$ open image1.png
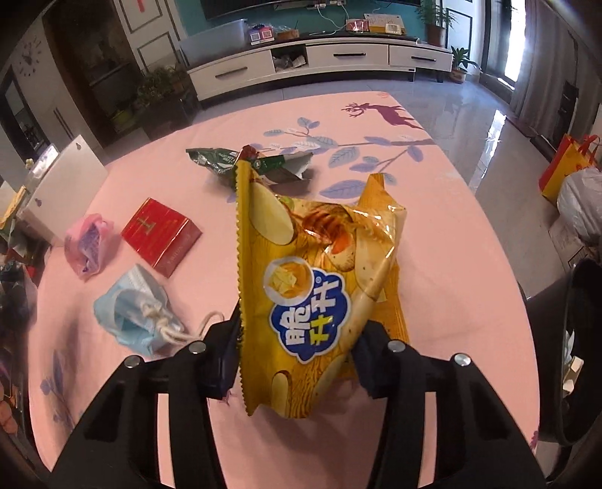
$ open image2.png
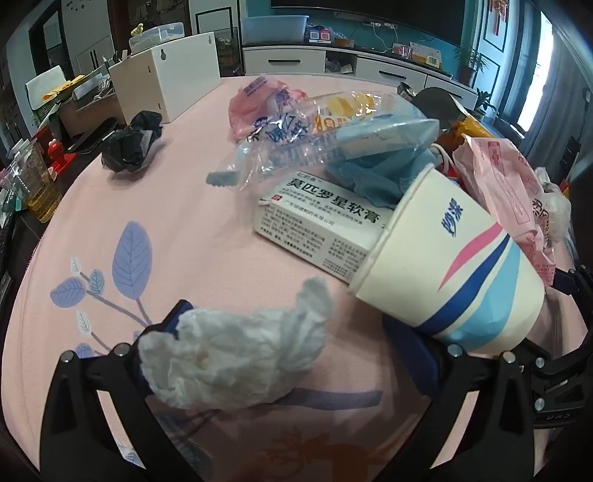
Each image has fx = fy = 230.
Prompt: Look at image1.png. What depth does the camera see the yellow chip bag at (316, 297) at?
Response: ~3.5 in

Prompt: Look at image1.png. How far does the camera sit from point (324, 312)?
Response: ~3.5 in

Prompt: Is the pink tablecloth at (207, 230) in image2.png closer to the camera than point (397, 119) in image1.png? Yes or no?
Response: yes

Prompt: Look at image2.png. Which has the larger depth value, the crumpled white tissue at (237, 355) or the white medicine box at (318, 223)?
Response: the white medicine box

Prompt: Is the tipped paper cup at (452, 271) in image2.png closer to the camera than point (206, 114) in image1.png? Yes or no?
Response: yes

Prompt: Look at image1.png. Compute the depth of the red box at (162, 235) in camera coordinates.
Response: ~7.4 in

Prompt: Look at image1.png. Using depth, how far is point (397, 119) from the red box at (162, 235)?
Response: ~12.9 in

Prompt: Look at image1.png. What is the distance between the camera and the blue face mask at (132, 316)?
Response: ~5.0 in

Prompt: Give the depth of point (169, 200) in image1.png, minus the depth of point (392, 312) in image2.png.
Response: 6.6 in

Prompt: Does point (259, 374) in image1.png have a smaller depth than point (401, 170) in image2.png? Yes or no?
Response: yes

